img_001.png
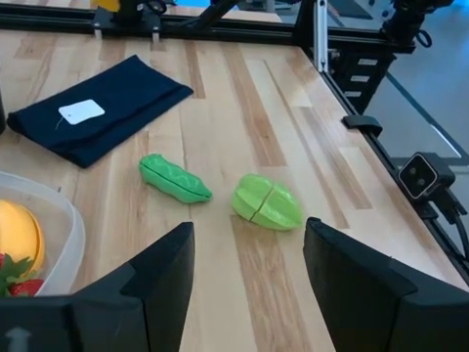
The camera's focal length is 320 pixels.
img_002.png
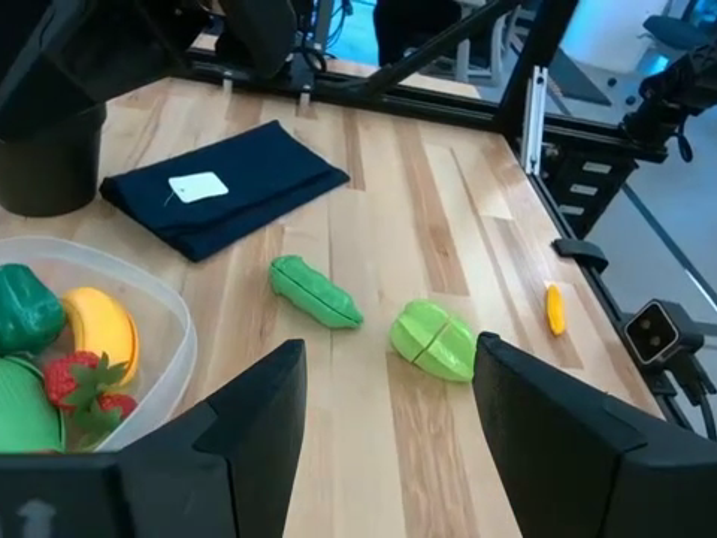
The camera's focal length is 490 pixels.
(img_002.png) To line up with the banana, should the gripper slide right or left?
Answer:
left
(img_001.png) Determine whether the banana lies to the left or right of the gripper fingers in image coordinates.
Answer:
left
